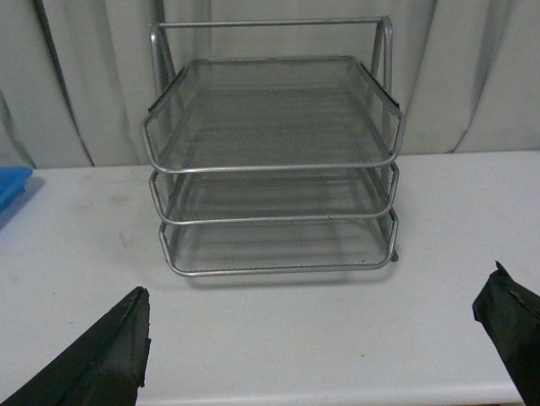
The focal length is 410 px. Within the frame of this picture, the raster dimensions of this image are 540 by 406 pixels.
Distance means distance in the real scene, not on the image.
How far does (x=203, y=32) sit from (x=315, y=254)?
1.241 feet

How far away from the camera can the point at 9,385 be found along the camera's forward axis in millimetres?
377

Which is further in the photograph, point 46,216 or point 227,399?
point 46,216

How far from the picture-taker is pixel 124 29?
58.7cm

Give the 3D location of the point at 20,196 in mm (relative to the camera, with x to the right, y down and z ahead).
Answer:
(-412, -10, 664)

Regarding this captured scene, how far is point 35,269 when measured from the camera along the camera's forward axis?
0.514 m

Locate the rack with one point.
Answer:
(276, 151)

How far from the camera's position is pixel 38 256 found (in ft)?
1.757

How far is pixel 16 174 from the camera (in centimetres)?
67.1

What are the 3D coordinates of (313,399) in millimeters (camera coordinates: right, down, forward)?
(39, 172, 357)

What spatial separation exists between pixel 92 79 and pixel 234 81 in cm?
22.6

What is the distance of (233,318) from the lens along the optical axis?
1.446 ft

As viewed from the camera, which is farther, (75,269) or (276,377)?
(75,269)

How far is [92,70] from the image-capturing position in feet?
2.069

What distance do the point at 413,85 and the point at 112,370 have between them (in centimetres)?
69.1

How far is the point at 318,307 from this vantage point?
1.489ft

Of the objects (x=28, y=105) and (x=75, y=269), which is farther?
(x=28, y=105)

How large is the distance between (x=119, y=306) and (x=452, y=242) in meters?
0.538
